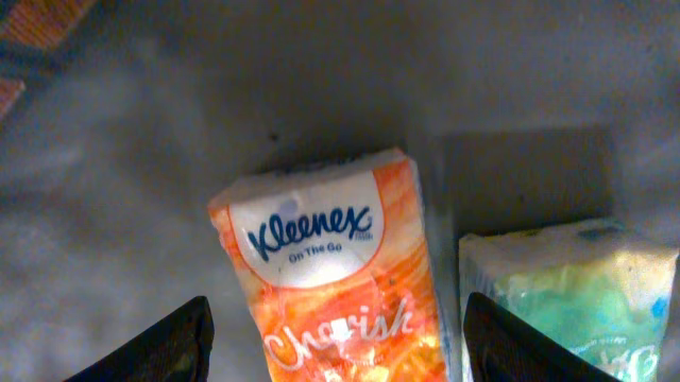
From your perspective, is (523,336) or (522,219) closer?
(523,336)

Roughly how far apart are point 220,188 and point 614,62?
0.118 meters

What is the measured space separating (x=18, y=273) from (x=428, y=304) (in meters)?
0.133

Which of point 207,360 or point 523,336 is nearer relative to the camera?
point 523,336

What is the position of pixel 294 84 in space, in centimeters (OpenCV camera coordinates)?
(-1.3, -3.0, 9.7)

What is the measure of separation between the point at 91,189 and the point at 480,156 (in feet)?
0.391

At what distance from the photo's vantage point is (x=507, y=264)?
88mm

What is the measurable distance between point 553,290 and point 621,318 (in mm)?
20

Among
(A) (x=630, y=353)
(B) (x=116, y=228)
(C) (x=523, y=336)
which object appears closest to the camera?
(C) (x=523, y=336)

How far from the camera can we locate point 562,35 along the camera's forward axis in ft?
0.302

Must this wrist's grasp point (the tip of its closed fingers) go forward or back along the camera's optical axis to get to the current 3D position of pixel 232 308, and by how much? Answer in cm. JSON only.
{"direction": "forward", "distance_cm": 2.3}

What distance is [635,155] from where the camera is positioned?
0.332ft

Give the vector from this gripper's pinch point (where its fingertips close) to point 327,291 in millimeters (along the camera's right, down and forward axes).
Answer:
(-2, -10, -13)

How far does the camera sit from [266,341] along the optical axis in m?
0.089

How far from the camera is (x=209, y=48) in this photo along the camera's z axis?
0.094 m

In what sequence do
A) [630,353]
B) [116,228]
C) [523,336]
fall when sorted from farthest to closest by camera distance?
[116,228] → [630,353] → [523,336]

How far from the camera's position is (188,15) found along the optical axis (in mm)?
92

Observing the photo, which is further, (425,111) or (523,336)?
(425,111)

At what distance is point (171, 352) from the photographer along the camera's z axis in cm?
7.3

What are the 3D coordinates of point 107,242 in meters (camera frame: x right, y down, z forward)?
(-0.076, 0.016, 0.111)

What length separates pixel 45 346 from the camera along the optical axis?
0.123 meters

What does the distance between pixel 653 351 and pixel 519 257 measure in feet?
0.141

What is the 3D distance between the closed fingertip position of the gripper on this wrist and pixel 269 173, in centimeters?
4.4

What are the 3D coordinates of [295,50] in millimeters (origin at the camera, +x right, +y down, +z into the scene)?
(-12, -39, 94)

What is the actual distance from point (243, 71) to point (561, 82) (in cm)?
8.9

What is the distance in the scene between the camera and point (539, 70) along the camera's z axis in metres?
0.095

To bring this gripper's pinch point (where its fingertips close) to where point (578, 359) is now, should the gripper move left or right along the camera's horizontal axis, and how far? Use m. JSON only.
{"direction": "right", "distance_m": 0.043}
